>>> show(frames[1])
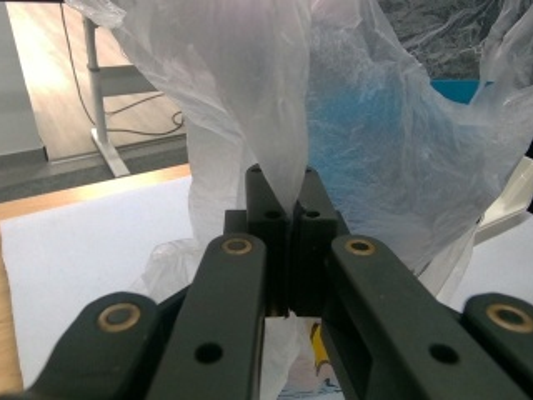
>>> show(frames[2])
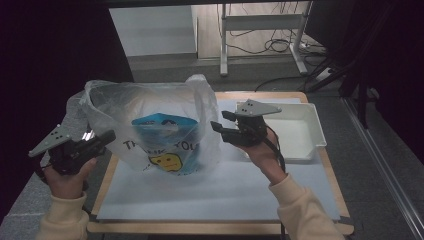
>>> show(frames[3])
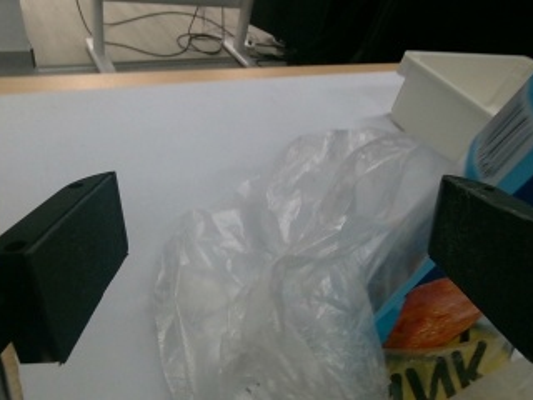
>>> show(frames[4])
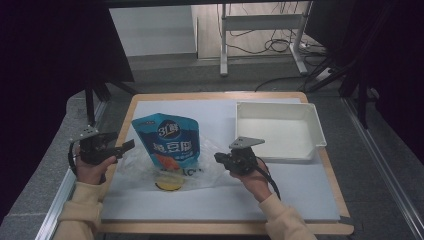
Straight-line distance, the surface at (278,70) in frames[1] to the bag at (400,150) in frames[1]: 7 centimetres.
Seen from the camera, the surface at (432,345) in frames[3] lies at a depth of 20 centimetres.
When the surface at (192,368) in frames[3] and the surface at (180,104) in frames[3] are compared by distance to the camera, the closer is the surface at (192,368) in frames[3].
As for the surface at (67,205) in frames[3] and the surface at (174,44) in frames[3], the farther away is the surface at (174,44) in frames[3].
